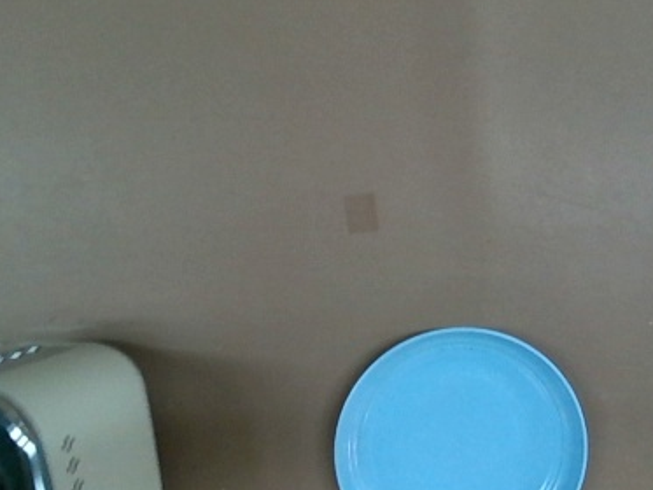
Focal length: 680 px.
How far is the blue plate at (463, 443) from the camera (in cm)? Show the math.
Actual span ~ 19.6 cm
Edge pixels: (337, 461), (585, 439)
Span in the image = sqrt((585 - 337)**2 + (461 - 439)**2) = 249 px
Distance = focal length * actual span / span in the image = 680 * 19.6 / 249 = 53.5 cm
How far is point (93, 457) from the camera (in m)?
0.417
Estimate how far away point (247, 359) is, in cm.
53.7
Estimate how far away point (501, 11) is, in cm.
51.4
